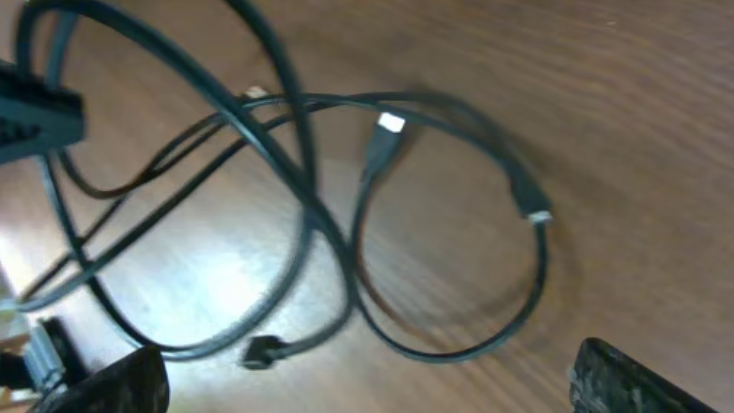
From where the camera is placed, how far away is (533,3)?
11.03 inches

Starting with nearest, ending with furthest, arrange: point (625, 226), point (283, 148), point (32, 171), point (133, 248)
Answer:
point (625, 226), point (283, 148), point (133, 248), point (32, 171)

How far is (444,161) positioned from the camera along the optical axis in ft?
1.00

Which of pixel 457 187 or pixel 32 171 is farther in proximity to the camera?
pixel 32 171

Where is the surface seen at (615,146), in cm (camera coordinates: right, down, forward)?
(13.1, -3.2, 24.9)

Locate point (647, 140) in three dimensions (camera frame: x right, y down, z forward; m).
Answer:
(0.143, -0.034, 0.241)

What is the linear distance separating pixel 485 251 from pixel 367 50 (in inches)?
6.74

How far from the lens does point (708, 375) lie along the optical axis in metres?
0.22

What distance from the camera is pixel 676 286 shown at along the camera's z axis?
0.23 m

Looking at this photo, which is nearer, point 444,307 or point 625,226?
point 625,226

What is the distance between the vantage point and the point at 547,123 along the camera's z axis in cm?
27.0

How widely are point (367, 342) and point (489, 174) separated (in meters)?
0.14

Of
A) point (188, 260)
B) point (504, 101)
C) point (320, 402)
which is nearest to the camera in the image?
point (504, 101)

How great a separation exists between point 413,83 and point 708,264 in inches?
7.84

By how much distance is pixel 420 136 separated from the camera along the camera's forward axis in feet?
1.04

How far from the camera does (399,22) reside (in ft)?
1.10

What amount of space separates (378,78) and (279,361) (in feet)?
0.76

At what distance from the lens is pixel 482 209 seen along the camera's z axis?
28.9 centimetres

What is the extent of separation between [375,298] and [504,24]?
0.642 feet

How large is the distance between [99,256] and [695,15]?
0.59 m

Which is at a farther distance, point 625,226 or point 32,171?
point 32,171

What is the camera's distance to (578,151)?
26.0cm

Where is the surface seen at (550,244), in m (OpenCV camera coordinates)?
(0.103, 0.021, 0.264)
